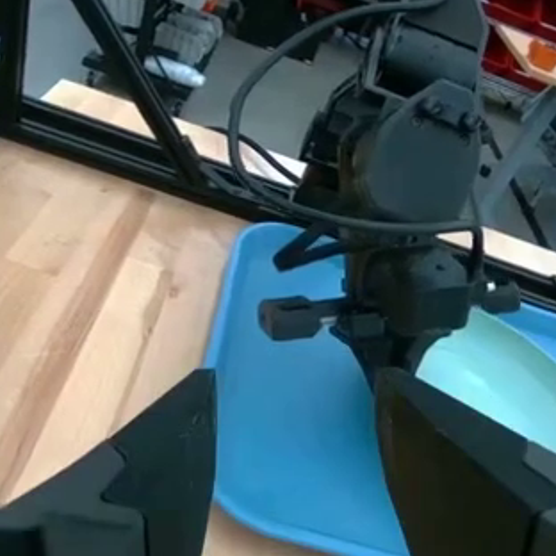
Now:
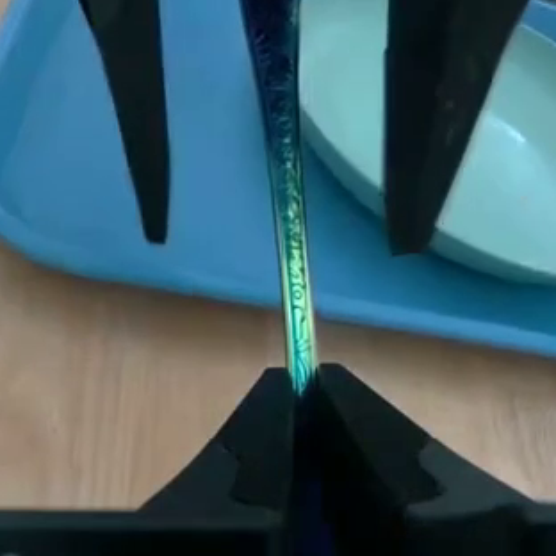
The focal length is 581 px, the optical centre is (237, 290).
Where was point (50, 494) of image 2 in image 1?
out of view
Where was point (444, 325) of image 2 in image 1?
out of view
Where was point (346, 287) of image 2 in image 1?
hidden
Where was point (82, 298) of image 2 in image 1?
[260, 543]
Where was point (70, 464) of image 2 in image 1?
out of view
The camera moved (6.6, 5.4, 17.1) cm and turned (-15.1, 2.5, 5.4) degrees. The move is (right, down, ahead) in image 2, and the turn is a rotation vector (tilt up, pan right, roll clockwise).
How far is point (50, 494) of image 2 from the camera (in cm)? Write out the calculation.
Same point in image 1: out of view, so can't triangulate
Depth by eye ≈ 17.5 cm
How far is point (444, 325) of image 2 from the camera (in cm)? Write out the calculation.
Same point in image 1: out of view, so can't triangulate
Depth by eye ≈ 23.0 cm
